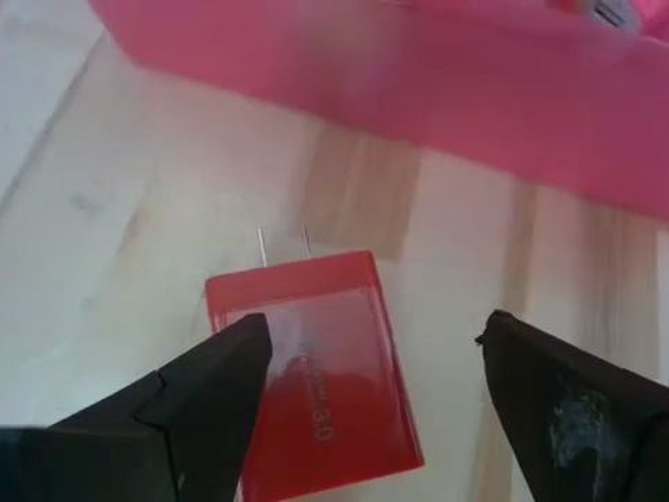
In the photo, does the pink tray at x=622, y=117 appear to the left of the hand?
Nope.
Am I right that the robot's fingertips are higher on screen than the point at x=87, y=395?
Yep.
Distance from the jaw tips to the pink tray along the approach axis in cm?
1.9 centimeters.
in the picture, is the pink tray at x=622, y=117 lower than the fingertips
Nope.
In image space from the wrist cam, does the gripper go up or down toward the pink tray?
Up.
